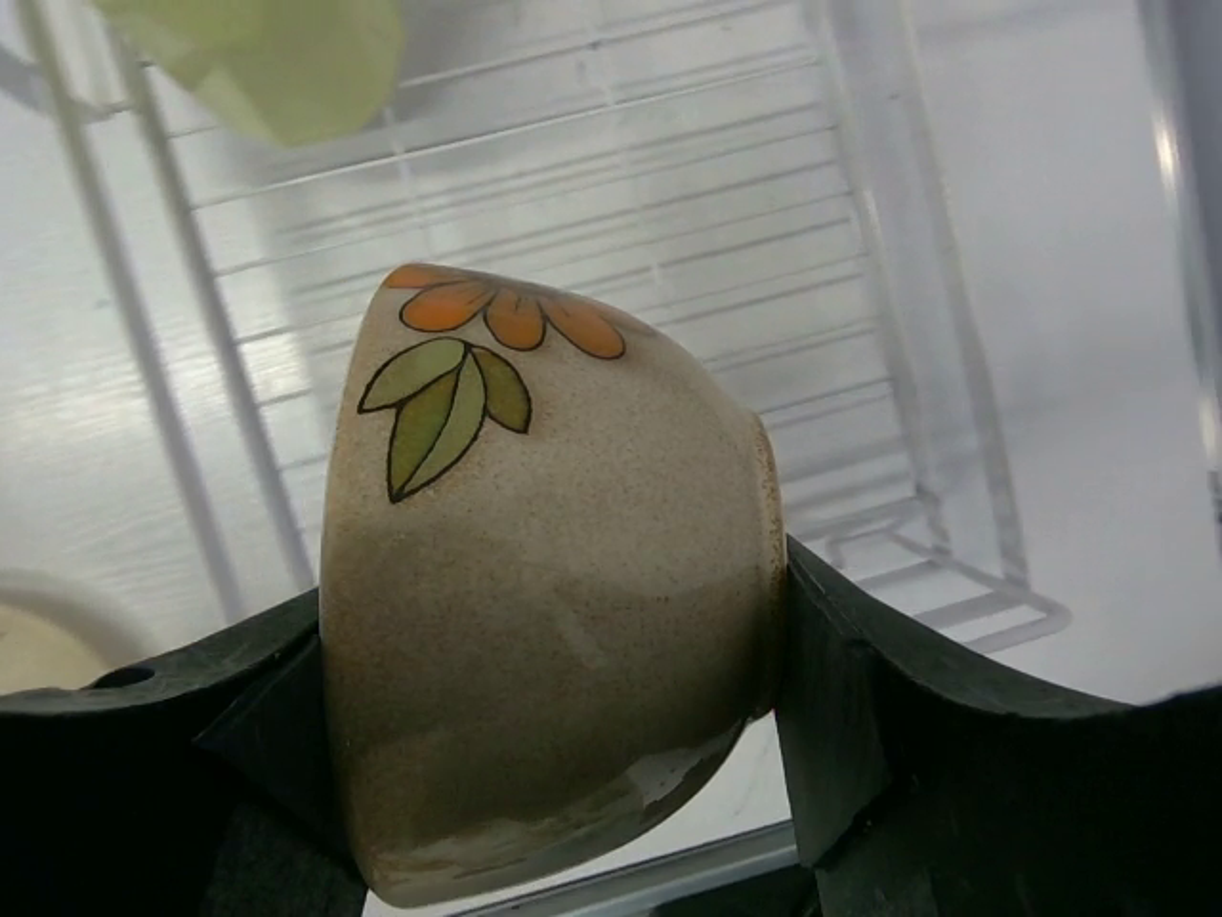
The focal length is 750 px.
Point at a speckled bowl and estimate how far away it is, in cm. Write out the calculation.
Pixel: (554, 539)
Edges: (321, 585), (781, 585)
Apparent span = 781 - 321 = 460 px
True span ≈ 6.9 cm
Distance = focal length * true span / apparent span = 750 * 6.9 / 460 = 11.2 cm
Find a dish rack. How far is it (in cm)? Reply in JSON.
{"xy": [736, 190], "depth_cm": 34.4}
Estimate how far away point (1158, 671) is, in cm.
38.7
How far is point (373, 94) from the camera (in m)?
0.271
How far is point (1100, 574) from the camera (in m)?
0.379
